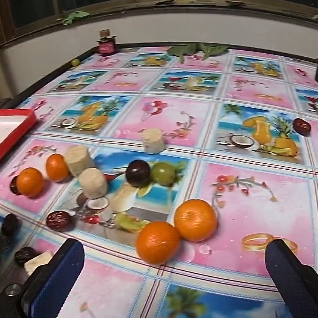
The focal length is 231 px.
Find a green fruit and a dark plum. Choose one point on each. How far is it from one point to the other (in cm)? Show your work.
Green fruit: at (164, 173), depth ~ 24.4 cm
Dark plum: at (137, 173), depth ~ 24.4 cm
Gap in the image plane ~ 2.8 cm
Depth gap = 24.4 - 24.4 = 0.0 cm
Straight-line distance = sqrt(gap in the image plane**2 + depth gap**2) = sqrt(2.8**2 + 0.0**2) = 2.8 cm
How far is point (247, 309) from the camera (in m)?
0.153
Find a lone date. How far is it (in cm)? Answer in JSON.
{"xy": [302, 126], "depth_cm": 30.0}
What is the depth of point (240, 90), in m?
0.416
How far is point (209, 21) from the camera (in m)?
1.154
